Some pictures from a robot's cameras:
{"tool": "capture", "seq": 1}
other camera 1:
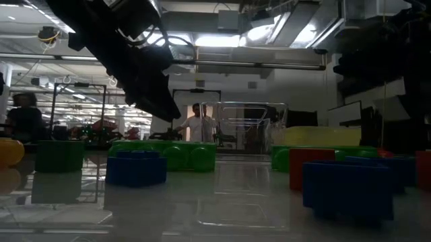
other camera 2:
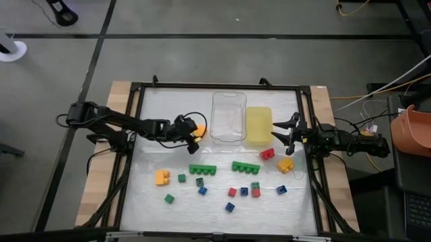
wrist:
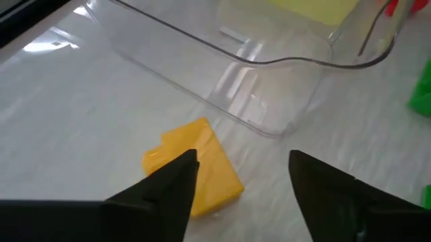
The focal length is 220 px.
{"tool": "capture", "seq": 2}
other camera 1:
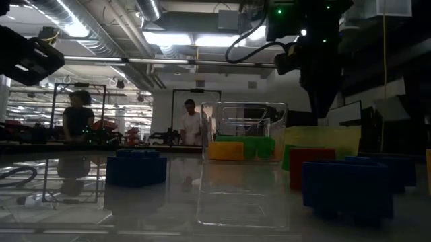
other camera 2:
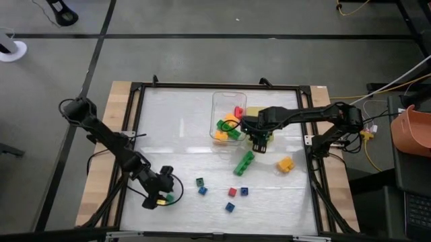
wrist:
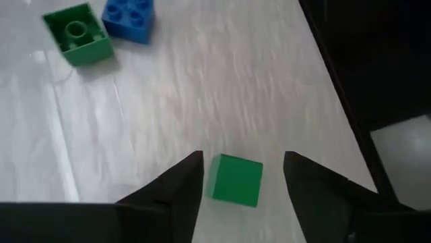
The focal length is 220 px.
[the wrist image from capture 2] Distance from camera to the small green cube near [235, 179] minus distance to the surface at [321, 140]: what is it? Approximately -7.1 cm.
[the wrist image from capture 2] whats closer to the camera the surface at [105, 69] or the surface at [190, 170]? The surface at [190, 170].
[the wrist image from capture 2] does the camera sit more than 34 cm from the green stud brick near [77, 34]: No
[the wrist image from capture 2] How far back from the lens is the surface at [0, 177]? 14.3 cm from the camera.
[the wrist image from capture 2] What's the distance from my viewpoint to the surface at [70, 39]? 15.3 cm from the camera.
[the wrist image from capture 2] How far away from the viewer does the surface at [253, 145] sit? About 19.2 cm from the camera.
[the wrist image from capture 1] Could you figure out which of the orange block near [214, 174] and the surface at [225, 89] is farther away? It's the surface at [225, 89].
